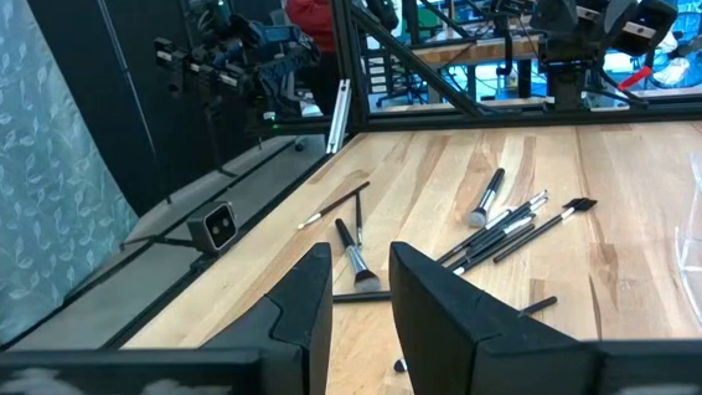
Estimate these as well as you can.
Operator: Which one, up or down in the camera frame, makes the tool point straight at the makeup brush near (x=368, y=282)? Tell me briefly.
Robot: Down in the wrist-cam view.
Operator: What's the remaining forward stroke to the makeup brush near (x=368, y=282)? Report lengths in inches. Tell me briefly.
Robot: 9 inches along the approach axis.
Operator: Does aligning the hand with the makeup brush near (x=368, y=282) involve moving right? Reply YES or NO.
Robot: YES.
